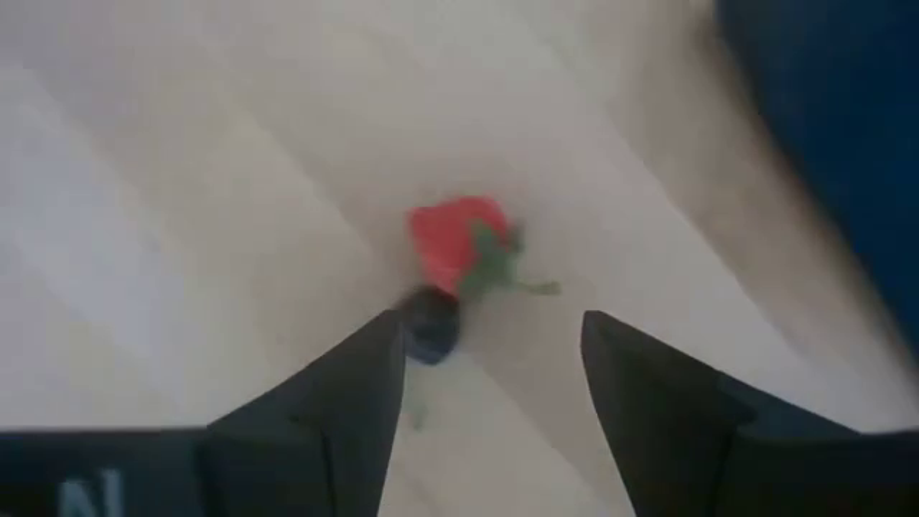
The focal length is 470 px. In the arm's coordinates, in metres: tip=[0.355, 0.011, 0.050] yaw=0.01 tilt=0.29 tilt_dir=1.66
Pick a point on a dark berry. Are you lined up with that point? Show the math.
Dark berry: pixel (430, 325)
Going straight down, the gripper lands at: (490, 298)
Error right in the image ≈ -0.020 m
Error up in the image ≈ -0.006 m
Image right, in the arm's axes = (cos(yaw), sin(yaw)) = (cos(0.01), sin(0.01)) = (1.000, 0.010)
Image up, in the arm's axes = (-sin(yaw), cos(yaw)) = (-0.010, 1.000)
Move = error right · image right + error up · image up = -0.020 · (1.000, 0.010) + (-0.006) · (-0.010, 1.000) = (-0.020, -0.006) m
Target = tip + move = (0.355, 0.011) + (-0.020, -0.006) = (0.335, 0.005) m
Distance to move = √((-0.020)² + (-0.006)²) = 0.021 m
Lined up (within 0.02 m)? 0.021 ≥ 0.02, so no
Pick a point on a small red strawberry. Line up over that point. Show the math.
Small red strawberry: pixel (460, 241)
Going straight down, the gripper lands at: (490, 298)
Error right in the image ≈ -0.011 m
Error up in the image ≈ 0.021 m
Image right, in the arm's axes = (cos(yaw), sin(yaw)) = (cos(0.01), sin(0.01)) = (1.000, 0.010)
Image up, in the arm's axes = (-sin(yaw), cos(yaw)) = (-0.010, 1.000)
Move = error right · image right + error up · image up = -0.011 · (1.000, 0.010) + 0.021 · (-0.010, 1.000) = (-0.011, 0.021) m
Target = tip + move = (0.355, 0.011) + (-0.011, 0.021) = (0.344, 0.032) m
Distance to move = √((-0.011)² + 0.021²) = 0.024 m
Lined up before the move (within 0.02 m)? 0.024 ≥ 0.02, so no
